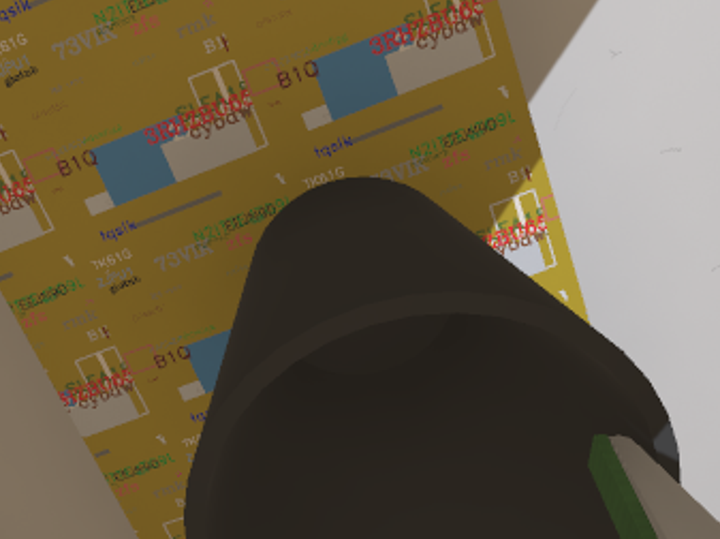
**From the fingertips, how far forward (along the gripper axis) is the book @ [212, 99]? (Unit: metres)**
Still 0.084 m.

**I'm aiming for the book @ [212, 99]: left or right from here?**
Left, I think.

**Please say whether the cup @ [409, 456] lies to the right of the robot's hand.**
Yes.

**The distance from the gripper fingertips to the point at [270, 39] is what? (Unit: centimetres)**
9.2 cm.

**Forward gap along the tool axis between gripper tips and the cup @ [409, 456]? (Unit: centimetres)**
4.5 cm forward.

